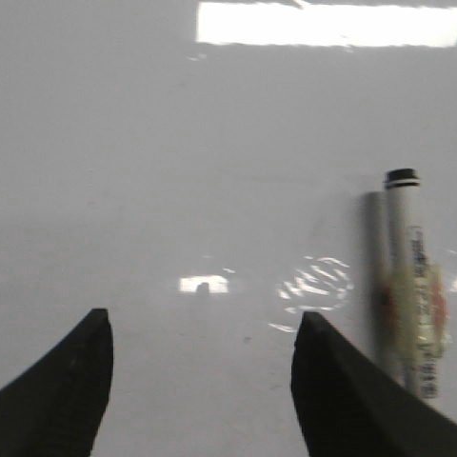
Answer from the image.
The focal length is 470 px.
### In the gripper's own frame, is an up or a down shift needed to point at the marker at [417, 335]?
down

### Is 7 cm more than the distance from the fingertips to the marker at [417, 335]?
no

